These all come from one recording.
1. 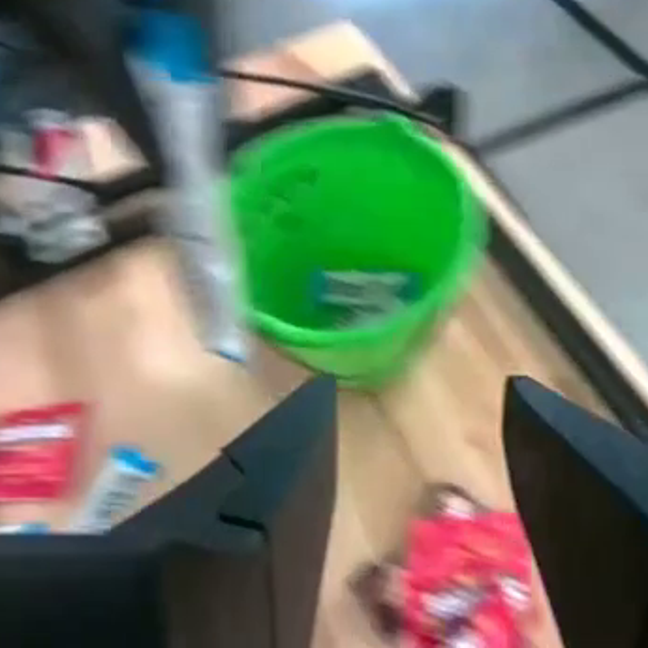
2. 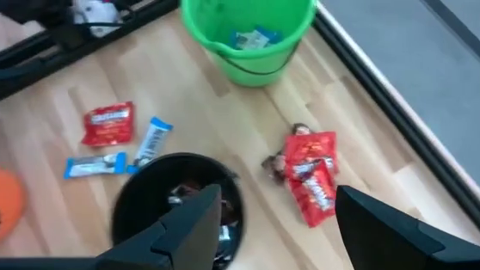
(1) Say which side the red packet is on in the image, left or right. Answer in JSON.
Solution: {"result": "left"}
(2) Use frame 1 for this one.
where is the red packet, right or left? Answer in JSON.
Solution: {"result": "left"}
